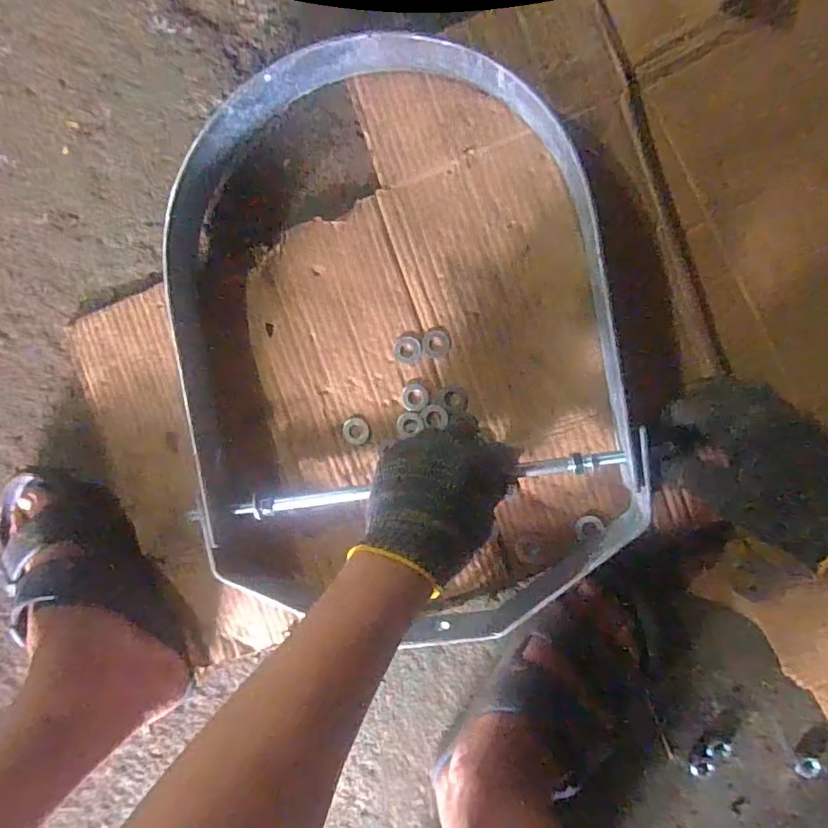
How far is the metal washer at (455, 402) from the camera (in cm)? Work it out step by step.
Edges: (455, 387), (455, 414)
Real size ≈ 2.5 cm
Size in the image = 414 - 387 = 27 px
Focal length ≈ 510 px
Depth = focal length × real size / size in the image = 510 × 2.5 / 27 = 47.2 cm
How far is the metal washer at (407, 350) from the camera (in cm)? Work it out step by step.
Edges: (408, 333), (408, 364)
Real size ≈ 2.9 cm
Size in the image = 364 - 333 = 31 px
Depth = focal length × real size / size in the image = 510 × 2.9 / 31 = 47.7 cm
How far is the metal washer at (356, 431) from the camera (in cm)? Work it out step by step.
Edges: (356, 416), (356, 446)
Real size ≈ 2.8 cm
Size in the image = 446 - 416 = 30 px
Depth = focal length × real size / size in the image = 510 × 2.8 / 30 = 47.6 cm
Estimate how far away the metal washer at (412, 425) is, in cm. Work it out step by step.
Edges: (396, 428), (423, 420)
Real size ≈ 2.6 cm
Size in the image = √((423 - 396)² + (428 - 420)²) = 28 px
Depth = focal length × real size / size in the image = 510 × 2.6 / 28 = 47.4 cm
